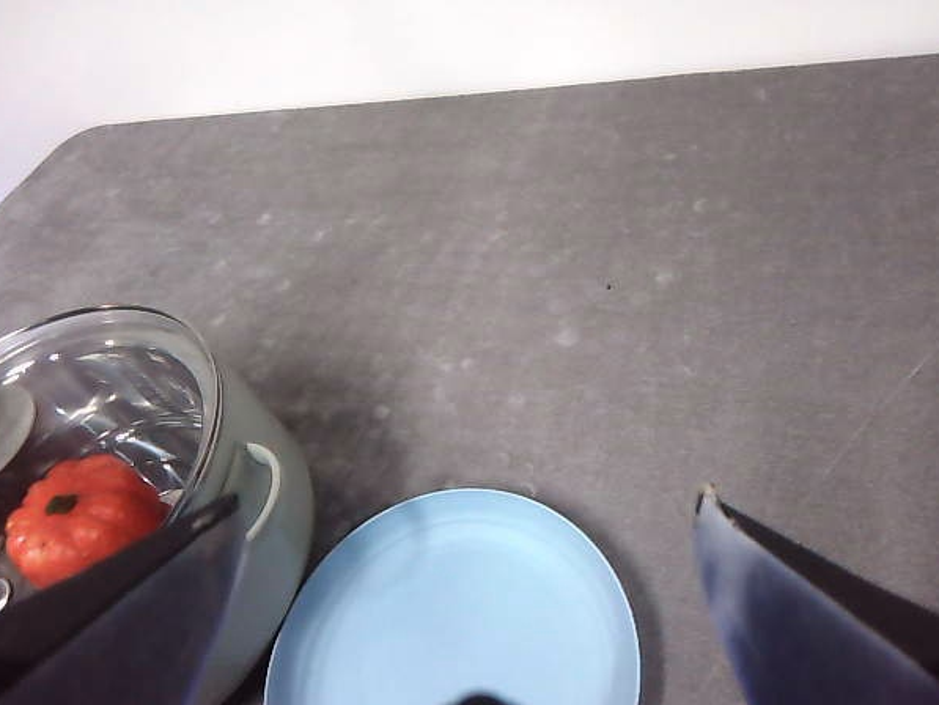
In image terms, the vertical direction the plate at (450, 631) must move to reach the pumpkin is up.
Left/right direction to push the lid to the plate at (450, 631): right.
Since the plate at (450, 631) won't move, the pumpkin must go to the right in the image to meet it.
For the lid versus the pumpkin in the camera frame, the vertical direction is up.
